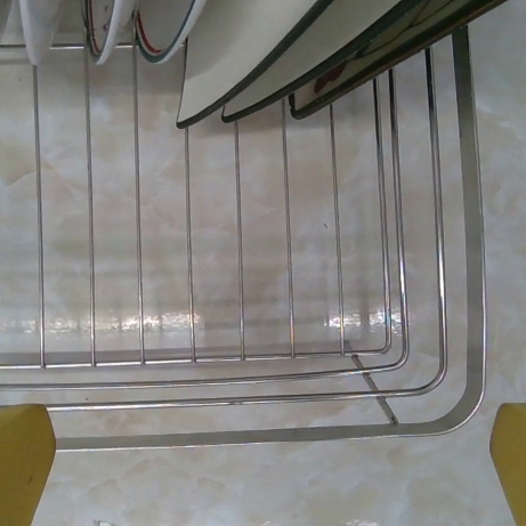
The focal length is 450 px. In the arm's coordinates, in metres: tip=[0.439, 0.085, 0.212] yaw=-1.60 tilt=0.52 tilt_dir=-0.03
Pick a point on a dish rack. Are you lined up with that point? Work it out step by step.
Dish rack: at (305, 314)
Going straight down, the gripper lands at: (269, 333)
Offset right in the image ≈ 0.024 m
Offset up in the image ≈ 0.013 m
Image right, in the arm's axes = (cos(yaw), sin(yaw)) = (cos(-1.60), sin(-1.60)) = (-0.029, -1.000)
Image up, in the arm's axes = (-sin(yaw), cos(yaw)) = (1.000, -0.029)
Move = offset right × image right + offset up × image up = 0.024 × (-0.029, -1.000) + 0.013 × (1.000, -0.029) = (0.012, -0.024) m
New position = tip + move = (0.439, 0.085) + (0.012, -0.024) = (0.451, 0.061) m
Distance to move = √(0.012² + (-0.024)²) = 0.027 m
Lined up (within 0.02 m)? 0.027 ≥ 0.02, so no
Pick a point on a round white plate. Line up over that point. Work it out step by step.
Round white plate: at (172, 1)
Going straight down, the gripper lands at: (269, 333)
Offset right in the image ≈ -0.047 m
Offset up in the image ≈ 0.168 m
Image right, in the arm's axes = (cos(yaw), sin(yaw)) = (cos(-1.60), sin(-1.60)) = (-0.029, -1.000)
Image up, in the arm's axes = (-sin(yaw), cos(yaw)) = (1.000, -0.029)
Move = offset right × image right + offset up × image up = -0.047 × (-0.029, -1.000) + 0.168 × (1.000, -0.029) = (0.169, 0.042) m
New position = tip + move = (0.439, 0.085) + (0.169, 0.042) = (0.608, 0.127) m
Distance to move = √(0.169² + 0.042²) = 0.174 m
Already lined up (within 0.02 m)? 0.174 ≥ 0.02, so no
